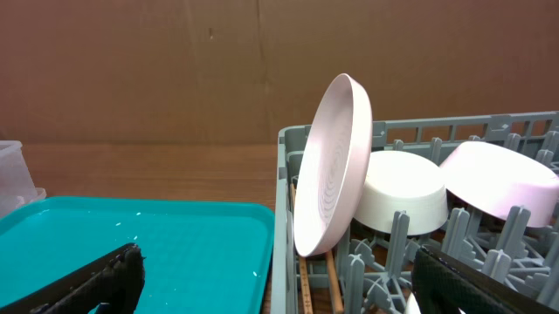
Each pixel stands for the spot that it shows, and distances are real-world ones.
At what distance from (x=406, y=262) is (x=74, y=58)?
0.756 m

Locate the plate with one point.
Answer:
[333, 166]

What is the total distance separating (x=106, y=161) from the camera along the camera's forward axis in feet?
2.029

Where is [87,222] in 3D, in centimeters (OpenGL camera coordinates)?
(-28.0, -9.9, -41.6)

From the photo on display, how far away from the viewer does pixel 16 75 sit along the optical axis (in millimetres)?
677

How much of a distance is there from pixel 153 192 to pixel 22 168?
0.205 meters

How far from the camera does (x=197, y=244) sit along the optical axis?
35.9cm

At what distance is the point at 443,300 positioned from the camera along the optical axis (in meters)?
0.080

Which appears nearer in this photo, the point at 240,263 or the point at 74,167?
the point at 240,263

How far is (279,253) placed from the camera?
0.669ft

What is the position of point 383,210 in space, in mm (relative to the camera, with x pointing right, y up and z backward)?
(107, -55, -286)

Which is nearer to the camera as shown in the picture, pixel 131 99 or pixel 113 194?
pixel 113 194

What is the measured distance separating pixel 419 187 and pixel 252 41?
1.359ft

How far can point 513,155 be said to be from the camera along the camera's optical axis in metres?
0.318

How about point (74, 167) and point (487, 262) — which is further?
point (74, 167)

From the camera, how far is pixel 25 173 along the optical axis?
45.9 centimetres

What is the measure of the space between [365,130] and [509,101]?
50.9 cm

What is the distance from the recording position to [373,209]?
0.957 ft
